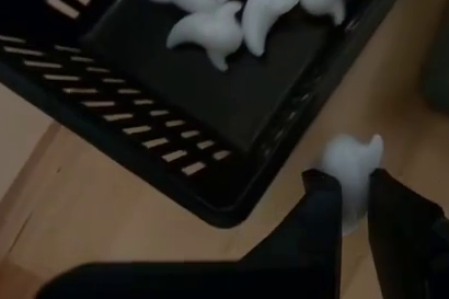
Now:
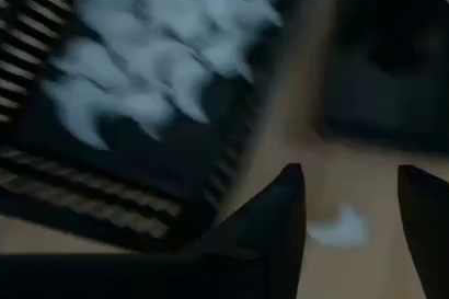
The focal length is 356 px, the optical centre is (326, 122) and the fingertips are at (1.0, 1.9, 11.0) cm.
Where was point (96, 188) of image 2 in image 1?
[154, 117]
